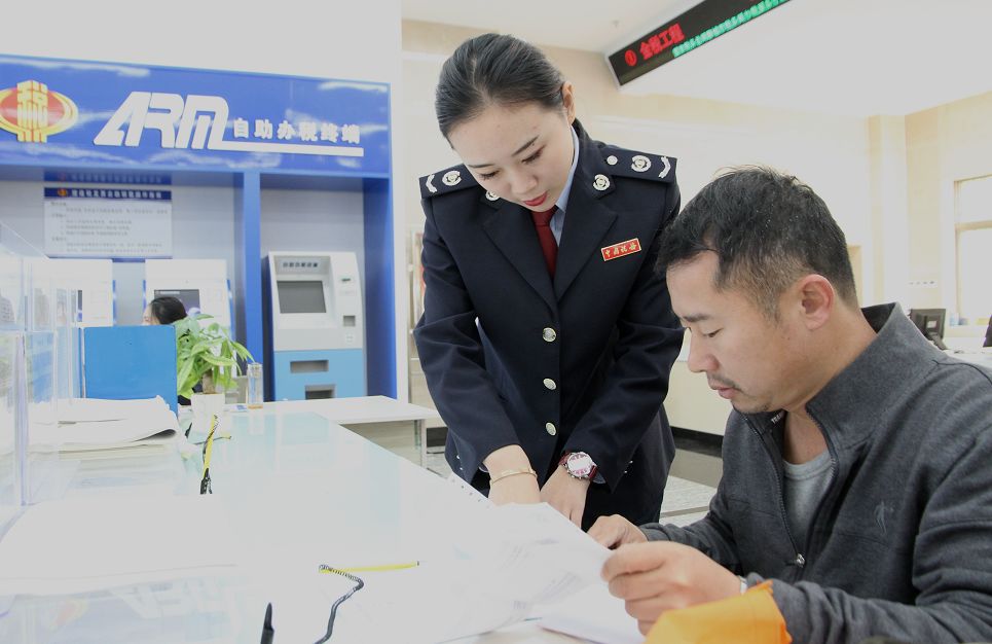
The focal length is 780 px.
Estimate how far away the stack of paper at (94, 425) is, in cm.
189.6
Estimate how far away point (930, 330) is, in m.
6.320
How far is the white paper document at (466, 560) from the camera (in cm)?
75.8
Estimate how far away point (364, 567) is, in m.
1.013
